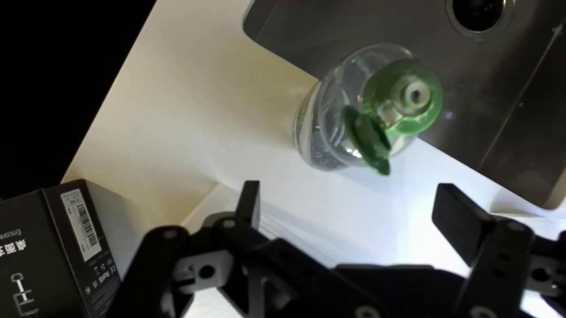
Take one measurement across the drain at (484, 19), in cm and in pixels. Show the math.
Actual size ≈ 10.4 cm
Edges: (449, 19), (510, 19)
Size in the image = 510 - 449 = 61 px
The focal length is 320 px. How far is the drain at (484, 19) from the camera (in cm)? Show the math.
Distance from the camera = focal length * actual size / size in the image = 320 * 10.4 / 61 = 54.6 cm
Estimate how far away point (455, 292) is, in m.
0.086
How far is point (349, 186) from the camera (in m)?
0.356
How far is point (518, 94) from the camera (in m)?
0.541
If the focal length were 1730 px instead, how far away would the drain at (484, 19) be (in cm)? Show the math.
Distance from the camera = focal length * actual size / size in the image = 1730 * 10.4 / 61 = 295.0 cm
